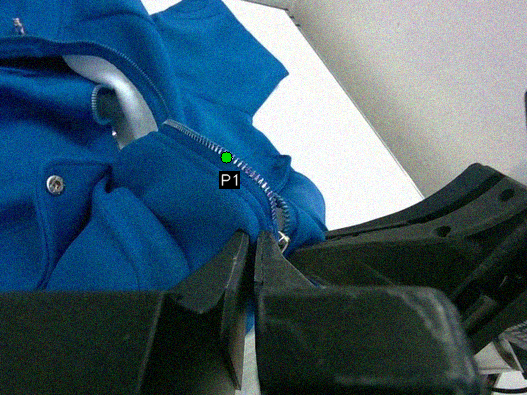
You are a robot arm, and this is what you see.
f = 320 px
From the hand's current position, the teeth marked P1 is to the left.
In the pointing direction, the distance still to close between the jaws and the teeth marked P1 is 0.030 metres.
